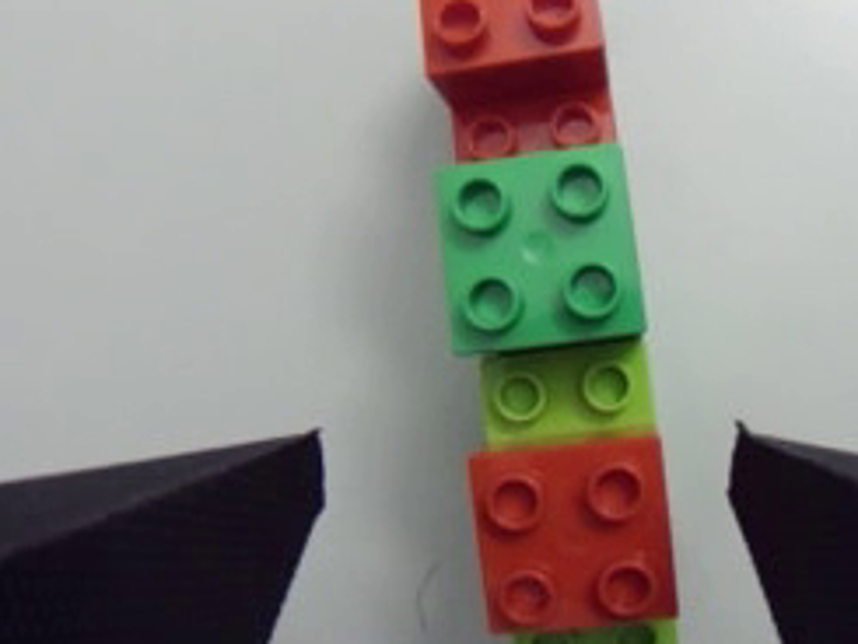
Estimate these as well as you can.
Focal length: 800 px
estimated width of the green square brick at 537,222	0.031 m
